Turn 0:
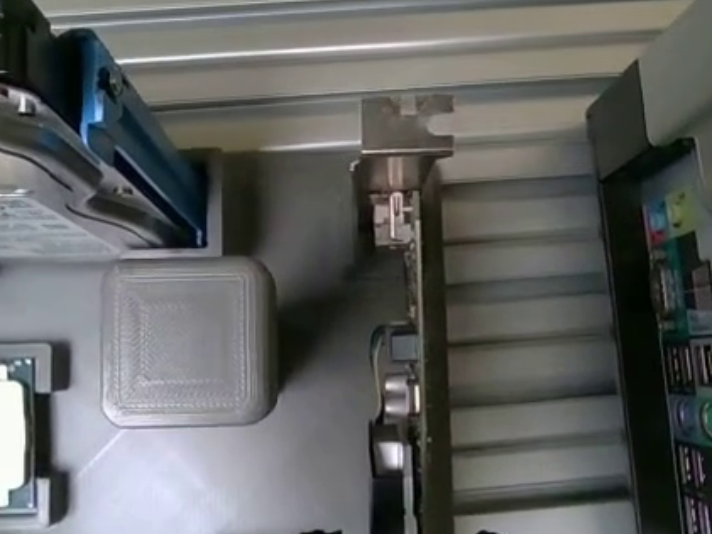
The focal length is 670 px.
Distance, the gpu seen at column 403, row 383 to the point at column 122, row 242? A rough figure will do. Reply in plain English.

My estimate is 10 cm.

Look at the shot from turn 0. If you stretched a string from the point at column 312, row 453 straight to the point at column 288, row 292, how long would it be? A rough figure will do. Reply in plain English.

Estimated: 6 cm.

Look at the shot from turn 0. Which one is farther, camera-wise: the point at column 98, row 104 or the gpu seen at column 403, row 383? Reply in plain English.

The gpu seen at column 403, row 383 is further.

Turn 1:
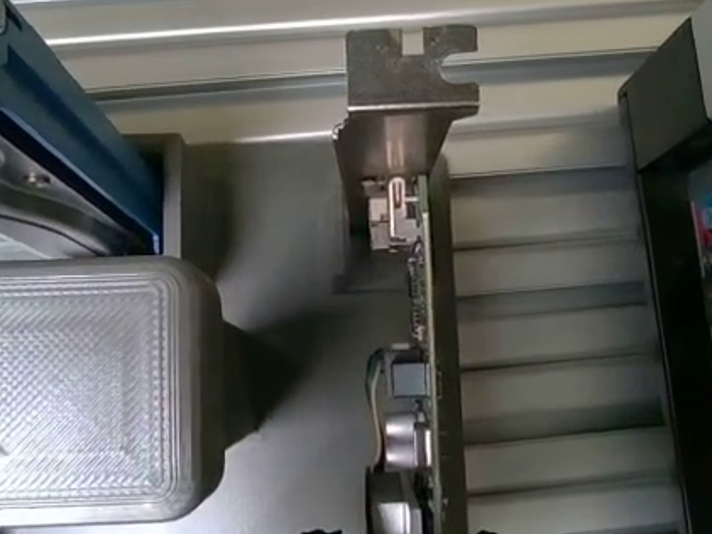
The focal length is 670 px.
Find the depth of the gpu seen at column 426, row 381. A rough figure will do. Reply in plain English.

Approximately 13 cm.

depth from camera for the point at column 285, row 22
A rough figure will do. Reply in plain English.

Approximately 23 cm.

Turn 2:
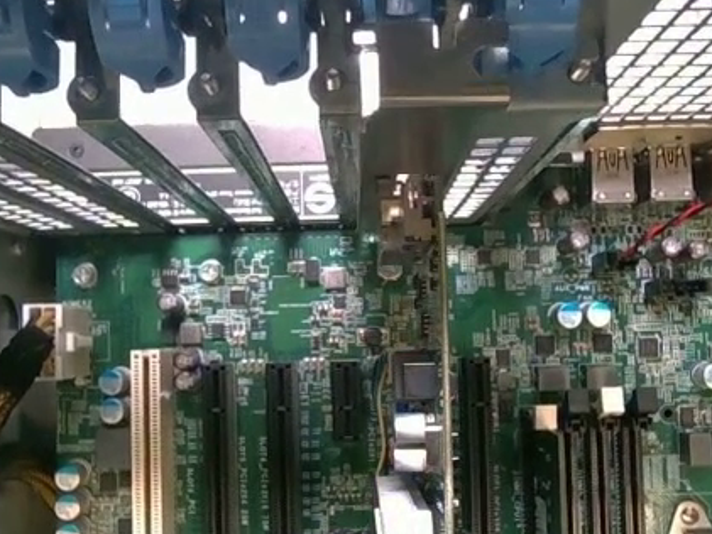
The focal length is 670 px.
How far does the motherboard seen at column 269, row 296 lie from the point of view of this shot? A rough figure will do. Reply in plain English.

Close to 22 cm.

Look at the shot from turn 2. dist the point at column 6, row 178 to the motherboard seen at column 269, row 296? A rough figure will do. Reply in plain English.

The distance is about 9 cm.

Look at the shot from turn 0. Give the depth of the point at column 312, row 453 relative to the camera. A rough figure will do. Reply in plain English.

Looks like 25 cm.

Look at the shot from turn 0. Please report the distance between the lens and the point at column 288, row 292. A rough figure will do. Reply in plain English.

Somewhere near 25 cm.

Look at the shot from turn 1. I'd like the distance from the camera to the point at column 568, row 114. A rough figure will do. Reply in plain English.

Estimated at 23 cm.

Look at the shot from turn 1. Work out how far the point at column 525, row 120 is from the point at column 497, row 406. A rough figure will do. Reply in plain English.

They're about 10 cm apart.

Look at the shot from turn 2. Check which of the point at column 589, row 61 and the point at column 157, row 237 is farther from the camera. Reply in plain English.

The point at column 157, row 237 is farther.

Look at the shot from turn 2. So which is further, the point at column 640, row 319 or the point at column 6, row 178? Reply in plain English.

Farther: the point at column 640, row 319

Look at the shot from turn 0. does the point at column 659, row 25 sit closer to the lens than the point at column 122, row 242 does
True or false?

False.

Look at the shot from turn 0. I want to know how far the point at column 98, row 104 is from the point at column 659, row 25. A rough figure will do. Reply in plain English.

They're about 24 cm apart.

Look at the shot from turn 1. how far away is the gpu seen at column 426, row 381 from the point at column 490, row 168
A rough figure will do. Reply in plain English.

11 cm or so.

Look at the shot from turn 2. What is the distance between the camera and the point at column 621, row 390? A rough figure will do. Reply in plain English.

The camera is 20 cm from the point at column 621, row 390.

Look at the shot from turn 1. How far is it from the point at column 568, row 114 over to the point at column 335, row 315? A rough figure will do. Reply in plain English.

Roughly 11 cm.

